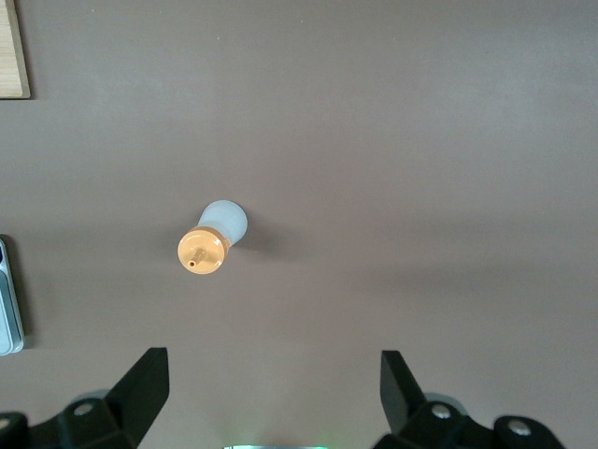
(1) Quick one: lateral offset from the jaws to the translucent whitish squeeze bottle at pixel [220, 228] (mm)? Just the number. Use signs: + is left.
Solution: 84
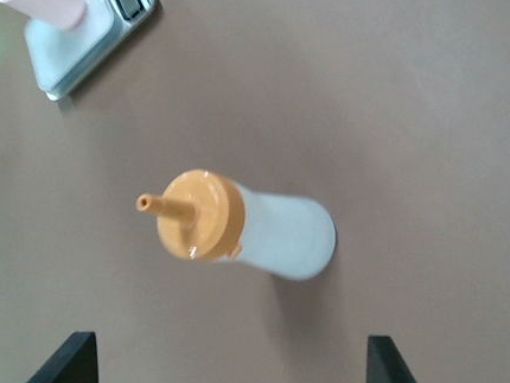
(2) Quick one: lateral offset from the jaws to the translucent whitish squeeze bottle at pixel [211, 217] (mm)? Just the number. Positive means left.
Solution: 19
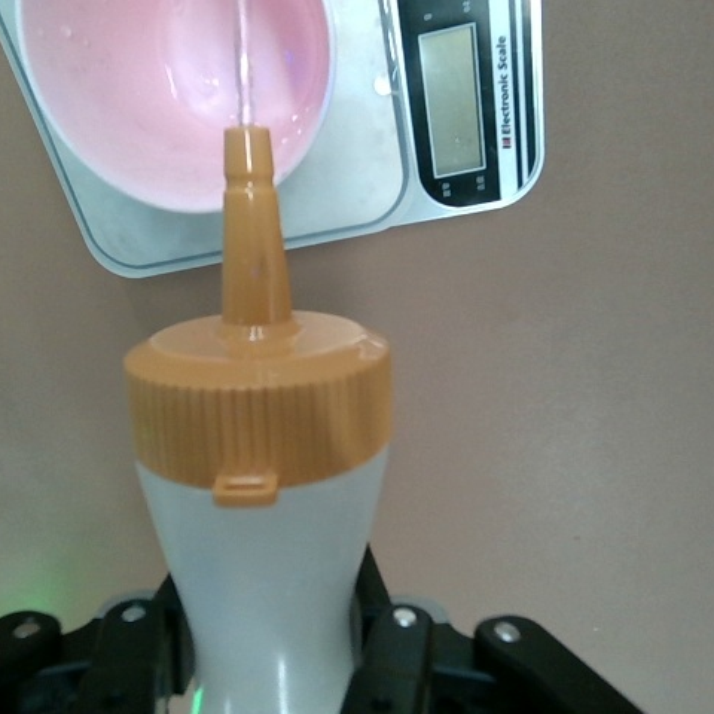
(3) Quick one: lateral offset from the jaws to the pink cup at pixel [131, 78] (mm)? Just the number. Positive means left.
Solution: 48
